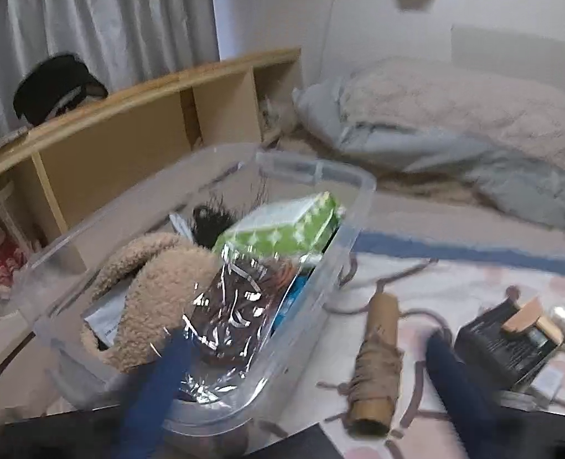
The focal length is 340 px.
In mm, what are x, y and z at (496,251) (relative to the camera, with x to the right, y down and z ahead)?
(376, 36, 519)

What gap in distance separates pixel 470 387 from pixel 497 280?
0.448m

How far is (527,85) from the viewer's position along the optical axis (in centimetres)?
67.1

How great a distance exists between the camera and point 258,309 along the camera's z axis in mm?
266

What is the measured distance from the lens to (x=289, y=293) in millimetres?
277

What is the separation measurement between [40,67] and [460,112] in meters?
0.902

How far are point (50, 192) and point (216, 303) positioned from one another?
1.435 feet

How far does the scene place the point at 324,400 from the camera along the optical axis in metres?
0.361

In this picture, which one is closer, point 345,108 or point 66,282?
point 66,282

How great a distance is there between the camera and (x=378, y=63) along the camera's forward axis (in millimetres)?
913

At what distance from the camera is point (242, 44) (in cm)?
127.2

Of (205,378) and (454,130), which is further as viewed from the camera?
(454,130)

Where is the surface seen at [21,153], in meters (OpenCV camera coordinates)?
(-0.425, -0.126, 0.425)

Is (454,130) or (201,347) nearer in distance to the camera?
(201,347)

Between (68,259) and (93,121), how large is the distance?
14.01 inches

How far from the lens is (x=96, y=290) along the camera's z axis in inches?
11.01

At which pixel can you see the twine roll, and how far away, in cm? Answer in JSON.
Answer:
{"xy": [374, 358], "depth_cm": 35.3}

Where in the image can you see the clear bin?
(196, 347)

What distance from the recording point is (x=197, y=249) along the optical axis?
0.294 meters
